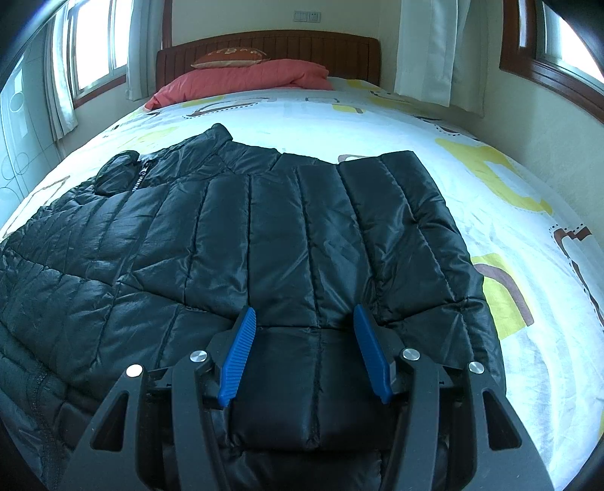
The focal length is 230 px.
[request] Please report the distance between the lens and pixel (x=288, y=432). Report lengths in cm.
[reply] 7.1 centimeters.
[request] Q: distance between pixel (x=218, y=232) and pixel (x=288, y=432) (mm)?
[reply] 118 millimeters.
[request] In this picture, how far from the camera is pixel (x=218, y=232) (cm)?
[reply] 14.1 centimeters.
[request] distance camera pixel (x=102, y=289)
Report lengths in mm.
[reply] 111 millimeters.
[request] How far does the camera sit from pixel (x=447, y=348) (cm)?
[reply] 8.6 centimeters.
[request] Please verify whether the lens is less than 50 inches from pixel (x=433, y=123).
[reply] Yes.
